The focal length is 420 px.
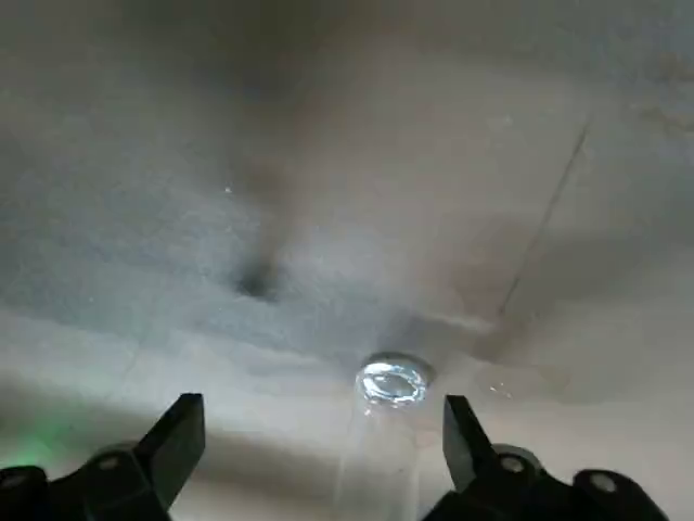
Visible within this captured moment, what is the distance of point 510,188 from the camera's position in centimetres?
10.0

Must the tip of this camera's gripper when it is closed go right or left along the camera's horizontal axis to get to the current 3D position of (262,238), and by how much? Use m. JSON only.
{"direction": "left", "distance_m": 0.018}

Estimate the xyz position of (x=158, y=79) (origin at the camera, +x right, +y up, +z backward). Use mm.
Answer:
(-45, 44, -98)

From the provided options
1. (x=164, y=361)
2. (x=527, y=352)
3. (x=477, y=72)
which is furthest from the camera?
(x=164, y=361)

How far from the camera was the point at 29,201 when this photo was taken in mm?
135

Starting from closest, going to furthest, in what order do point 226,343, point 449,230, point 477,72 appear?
point 477,72 → point 449,230 → point 226,343

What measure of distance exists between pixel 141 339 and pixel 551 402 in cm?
16.8

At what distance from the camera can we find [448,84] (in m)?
0.087

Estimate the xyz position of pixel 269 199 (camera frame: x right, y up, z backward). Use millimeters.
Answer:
(-22, 19, -116)

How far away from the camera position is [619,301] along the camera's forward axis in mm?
117

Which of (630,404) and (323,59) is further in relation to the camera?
(630,404)

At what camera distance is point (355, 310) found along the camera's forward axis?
0.142 m

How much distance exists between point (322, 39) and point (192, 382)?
16.8 centimetres

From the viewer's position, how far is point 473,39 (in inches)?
3.16

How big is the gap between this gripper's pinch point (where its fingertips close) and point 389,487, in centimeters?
5.5

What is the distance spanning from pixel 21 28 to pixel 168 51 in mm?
35

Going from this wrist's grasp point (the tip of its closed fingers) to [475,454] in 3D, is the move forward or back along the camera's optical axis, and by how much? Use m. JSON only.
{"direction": "back", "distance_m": 0.051}

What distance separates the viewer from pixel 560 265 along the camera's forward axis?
11.3cm

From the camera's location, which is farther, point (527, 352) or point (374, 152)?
point (527, 352)

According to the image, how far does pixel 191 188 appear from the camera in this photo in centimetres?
11.9

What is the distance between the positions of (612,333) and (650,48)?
8.2cm

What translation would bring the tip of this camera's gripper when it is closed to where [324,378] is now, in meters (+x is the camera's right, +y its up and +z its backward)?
(-0.002, 0.005, -0.018)

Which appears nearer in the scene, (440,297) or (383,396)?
(440,297)

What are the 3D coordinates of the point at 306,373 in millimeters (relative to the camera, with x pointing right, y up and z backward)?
(-18, -44, -174)

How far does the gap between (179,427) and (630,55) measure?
0.457 feet

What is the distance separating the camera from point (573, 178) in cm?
9.6

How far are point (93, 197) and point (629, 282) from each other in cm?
15.7
